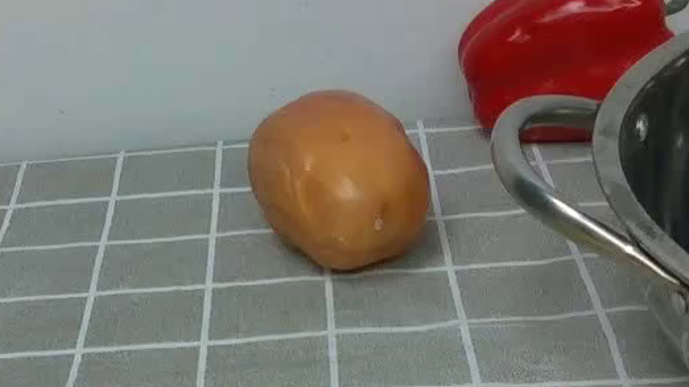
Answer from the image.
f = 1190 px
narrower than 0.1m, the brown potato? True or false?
true

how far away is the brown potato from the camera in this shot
0.428m

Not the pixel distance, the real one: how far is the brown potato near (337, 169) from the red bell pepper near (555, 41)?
0.126m

